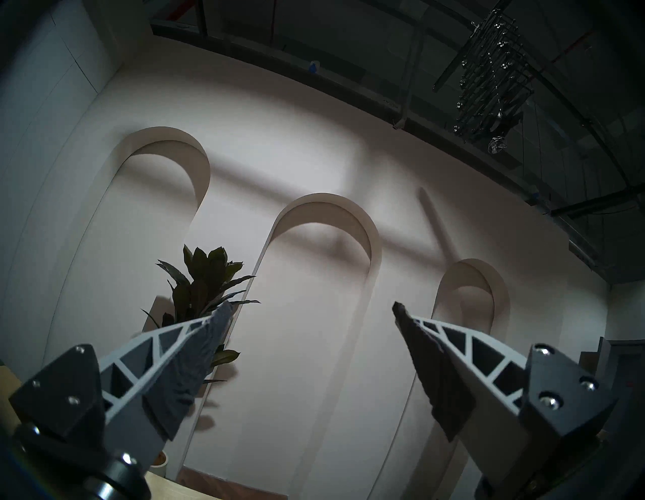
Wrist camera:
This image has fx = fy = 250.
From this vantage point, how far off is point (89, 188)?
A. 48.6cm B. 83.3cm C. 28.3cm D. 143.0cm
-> D.
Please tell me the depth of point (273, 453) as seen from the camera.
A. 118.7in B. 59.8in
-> B.
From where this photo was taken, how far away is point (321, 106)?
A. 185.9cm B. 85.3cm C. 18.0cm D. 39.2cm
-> A.
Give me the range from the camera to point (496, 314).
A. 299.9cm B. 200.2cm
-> B.
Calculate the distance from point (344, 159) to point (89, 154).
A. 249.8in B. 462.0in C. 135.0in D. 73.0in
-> D.
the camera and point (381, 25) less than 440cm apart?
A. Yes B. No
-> A.
